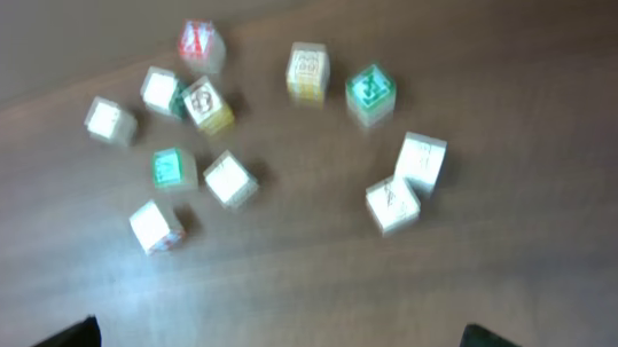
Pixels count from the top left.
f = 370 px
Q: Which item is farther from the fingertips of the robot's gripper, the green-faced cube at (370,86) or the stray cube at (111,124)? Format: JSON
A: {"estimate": "stray cube"}
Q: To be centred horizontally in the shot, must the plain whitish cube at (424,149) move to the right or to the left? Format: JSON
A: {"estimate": "left"}
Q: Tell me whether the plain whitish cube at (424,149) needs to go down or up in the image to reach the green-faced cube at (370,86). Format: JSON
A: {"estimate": "up"}
